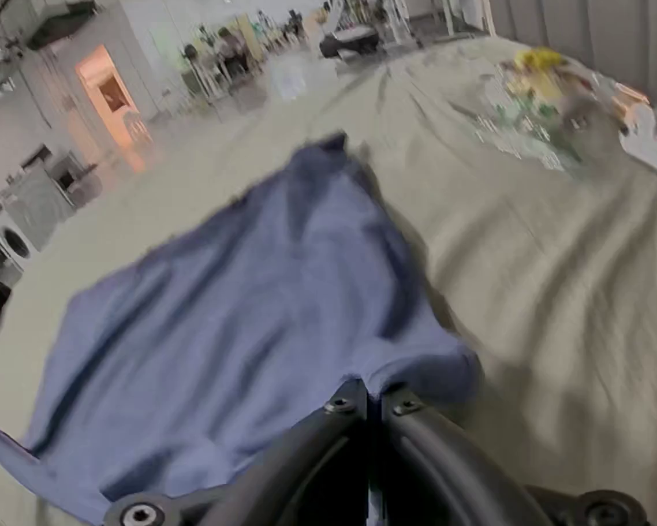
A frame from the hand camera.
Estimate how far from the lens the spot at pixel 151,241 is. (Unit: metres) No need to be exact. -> That's 0.57 metres.
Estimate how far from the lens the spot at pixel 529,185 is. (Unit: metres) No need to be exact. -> That's 0.30 metres.
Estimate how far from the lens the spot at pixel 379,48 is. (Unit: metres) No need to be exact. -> That's 3.30 metres.
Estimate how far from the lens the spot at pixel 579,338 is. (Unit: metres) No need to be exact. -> That's 0.18 metres.
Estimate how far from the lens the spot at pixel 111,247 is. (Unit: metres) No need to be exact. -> That's 0.65 metres.
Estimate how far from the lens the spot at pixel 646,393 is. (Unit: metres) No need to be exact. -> That's 0.13 metres.
